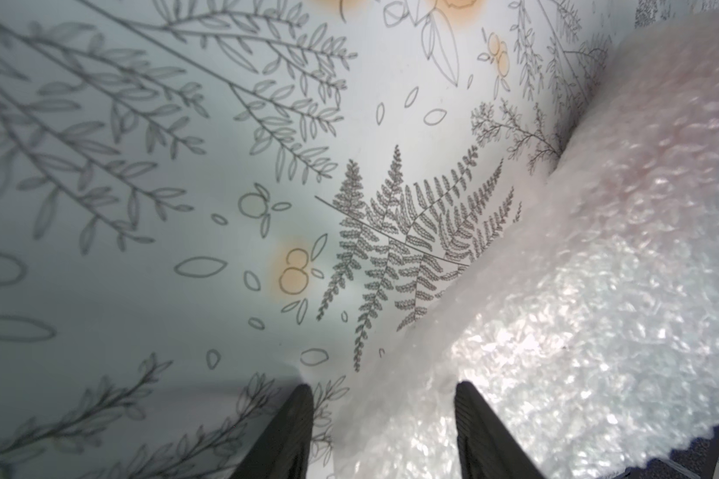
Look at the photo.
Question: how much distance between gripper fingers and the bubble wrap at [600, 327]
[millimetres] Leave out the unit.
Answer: 93

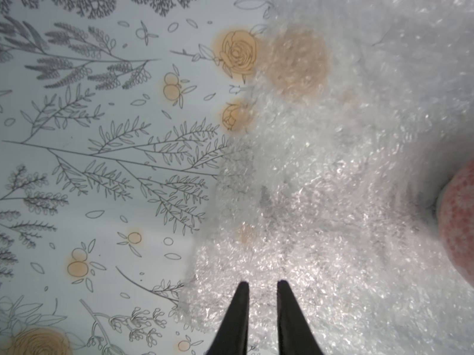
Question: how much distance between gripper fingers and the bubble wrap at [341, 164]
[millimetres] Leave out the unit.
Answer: 104

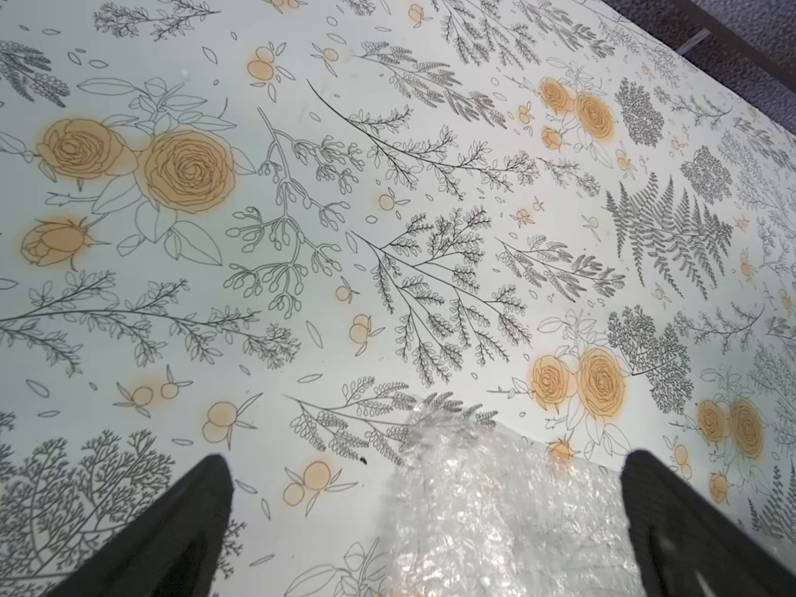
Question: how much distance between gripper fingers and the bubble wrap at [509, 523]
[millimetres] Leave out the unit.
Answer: 146

